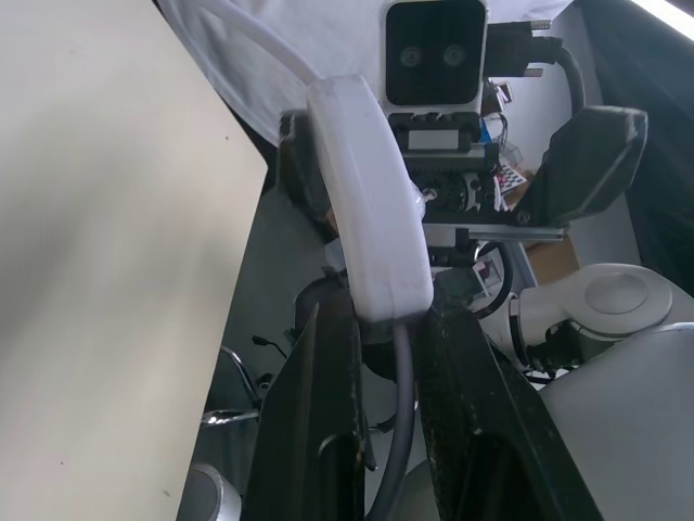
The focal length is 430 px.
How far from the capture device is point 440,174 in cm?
18.3

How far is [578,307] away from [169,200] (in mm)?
338

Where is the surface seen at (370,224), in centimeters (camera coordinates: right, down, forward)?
(0.4, -0.7, 7.8)

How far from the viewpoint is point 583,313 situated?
0.32 metres

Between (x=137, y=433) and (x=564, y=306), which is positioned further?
(x=564, y=306)

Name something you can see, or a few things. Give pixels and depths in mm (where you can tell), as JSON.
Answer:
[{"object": "switch", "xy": [370, 206], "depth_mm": 79}, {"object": "cord", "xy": [399, 402]}]

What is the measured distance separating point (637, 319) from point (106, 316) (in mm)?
354

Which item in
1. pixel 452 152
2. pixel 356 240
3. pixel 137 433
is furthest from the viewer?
pixel 137 433

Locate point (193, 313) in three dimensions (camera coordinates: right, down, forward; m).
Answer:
(-0.116, 0.038, 0.322)

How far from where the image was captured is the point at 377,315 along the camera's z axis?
0.258ft

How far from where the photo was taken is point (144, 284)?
29.2cm

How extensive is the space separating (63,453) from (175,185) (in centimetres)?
24.1

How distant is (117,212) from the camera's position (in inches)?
11.87

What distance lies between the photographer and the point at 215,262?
38.3 cm

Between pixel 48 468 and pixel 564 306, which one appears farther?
pixel 564 306

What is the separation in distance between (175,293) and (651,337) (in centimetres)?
33.5

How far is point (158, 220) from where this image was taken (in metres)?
0.34

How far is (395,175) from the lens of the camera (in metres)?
0.08
